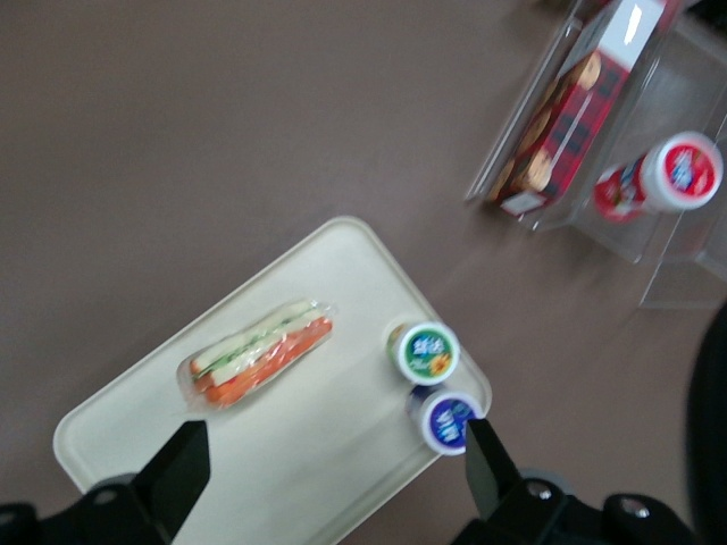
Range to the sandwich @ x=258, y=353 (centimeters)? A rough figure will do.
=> Its depth is about 39 centimeters.
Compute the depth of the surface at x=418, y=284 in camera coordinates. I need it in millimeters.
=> Roughly 480 millimeters.
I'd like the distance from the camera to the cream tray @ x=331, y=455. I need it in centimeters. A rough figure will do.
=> Depth: 46 centimeters.
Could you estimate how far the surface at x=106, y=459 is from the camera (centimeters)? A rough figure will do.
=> Around 43 centimeters.
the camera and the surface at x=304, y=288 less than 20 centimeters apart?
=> No.
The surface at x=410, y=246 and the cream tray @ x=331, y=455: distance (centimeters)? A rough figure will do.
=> They're about 24 centimeters apart.
